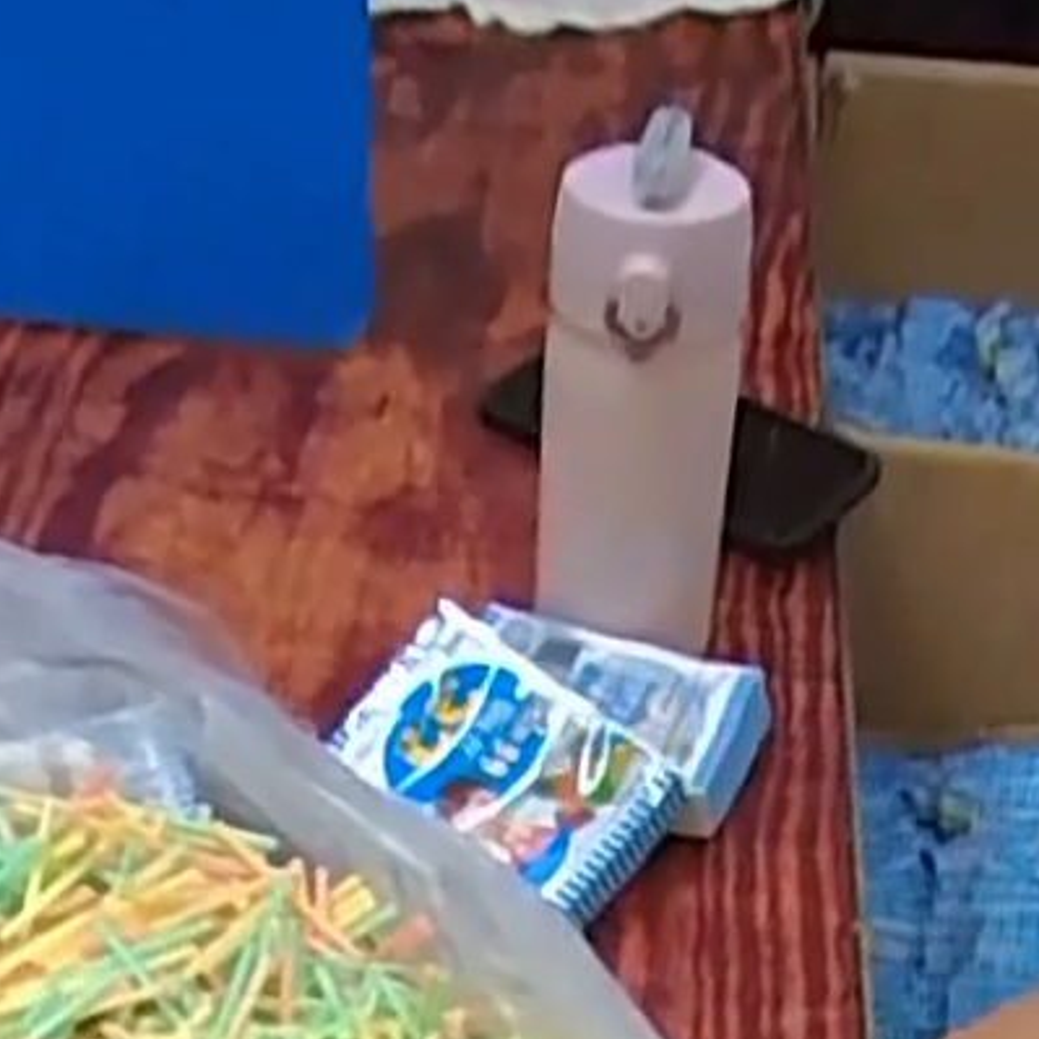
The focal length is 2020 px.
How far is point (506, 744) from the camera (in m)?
0.660
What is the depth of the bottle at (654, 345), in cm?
71.8
